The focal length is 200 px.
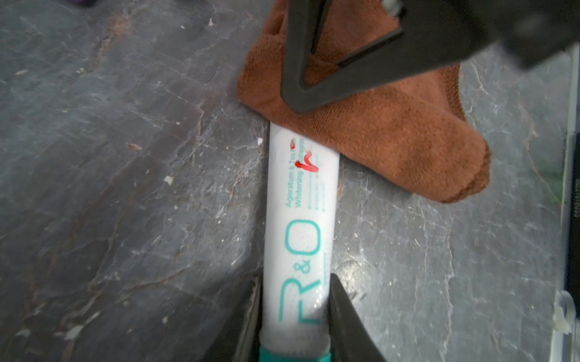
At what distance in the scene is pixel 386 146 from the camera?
0.107 m

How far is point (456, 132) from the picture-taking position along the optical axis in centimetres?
10.2

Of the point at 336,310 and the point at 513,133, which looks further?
the point at 513,133

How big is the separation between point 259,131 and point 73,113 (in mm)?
94

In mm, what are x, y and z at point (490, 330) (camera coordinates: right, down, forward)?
(116, 84, 118)

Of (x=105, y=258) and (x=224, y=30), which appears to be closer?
(x=105, y=258)

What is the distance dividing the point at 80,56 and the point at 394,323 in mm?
219

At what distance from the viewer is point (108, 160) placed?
9.9 centimetres

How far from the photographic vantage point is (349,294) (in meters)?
0.106

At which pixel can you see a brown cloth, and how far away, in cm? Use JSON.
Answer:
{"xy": [376, 134], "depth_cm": 10.5}

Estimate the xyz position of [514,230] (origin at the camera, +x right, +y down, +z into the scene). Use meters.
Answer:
(0.163, 0.037, 0.148)

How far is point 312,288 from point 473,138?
105mm

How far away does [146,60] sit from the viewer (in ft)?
0.399

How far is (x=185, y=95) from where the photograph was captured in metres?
0.120

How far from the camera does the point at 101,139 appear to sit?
0.334ft

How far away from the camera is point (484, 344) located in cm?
11.4

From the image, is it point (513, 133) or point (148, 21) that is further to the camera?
point (513, 133)

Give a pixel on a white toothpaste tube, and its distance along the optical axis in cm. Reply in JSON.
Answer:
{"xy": [298, 219], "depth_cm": 9.0}

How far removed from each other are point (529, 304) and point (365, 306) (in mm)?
118
